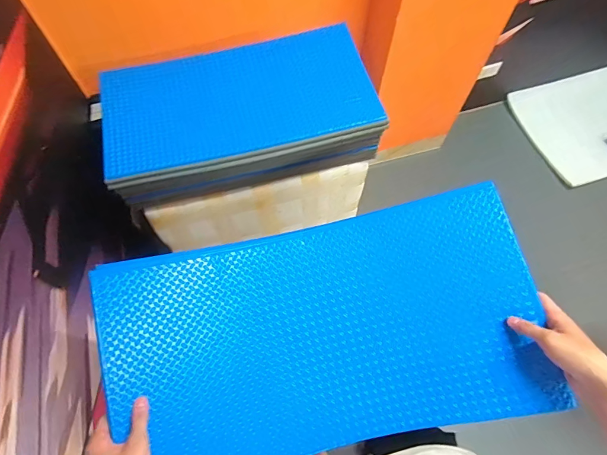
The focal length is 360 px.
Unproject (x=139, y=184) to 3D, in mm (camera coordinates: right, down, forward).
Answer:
(-350, -90, 761)

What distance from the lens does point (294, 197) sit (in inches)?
39.38

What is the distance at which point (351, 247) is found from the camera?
0.584m

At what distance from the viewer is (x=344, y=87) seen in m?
0.838

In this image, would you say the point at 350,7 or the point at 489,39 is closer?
the point at 350,7

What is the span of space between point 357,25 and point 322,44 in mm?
487

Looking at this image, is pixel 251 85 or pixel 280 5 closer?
pixel 251 85

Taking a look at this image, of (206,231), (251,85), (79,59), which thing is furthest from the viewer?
(79,59)

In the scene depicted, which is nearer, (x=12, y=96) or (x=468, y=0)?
(x=12, y=96)

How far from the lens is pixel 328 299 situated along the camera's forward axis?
570mm

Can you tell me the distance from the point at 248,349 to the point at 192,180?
44.6 centimetres

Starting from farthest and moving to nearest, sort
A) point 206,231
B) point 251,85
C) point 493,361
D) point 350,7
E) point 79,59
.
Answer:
point 350,7, point 79,59, point 206,231, point 251,85, point 493,361

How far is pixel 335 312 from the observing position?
56.8 cm

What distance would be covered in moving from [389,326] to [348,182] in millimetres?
519

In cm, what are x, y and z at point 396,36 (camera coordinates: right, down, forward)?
(38.0, -78.1, 155.7)

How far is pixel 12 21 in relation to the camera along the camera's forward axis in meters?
0.862

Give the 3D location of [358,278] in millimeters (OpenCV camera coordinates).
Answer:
(86, 82, 576)

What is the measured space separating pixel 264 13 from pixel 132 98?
688mm

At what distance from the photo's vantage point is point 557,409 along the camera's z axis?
0.474 metres

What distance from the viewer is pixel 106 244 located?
1018mm

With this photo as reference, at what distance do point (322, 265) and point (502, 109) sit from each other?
71.57 inches

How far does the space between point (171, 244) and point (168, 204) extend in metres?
0.160

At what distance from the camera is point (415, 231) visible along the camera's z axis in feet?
1.875
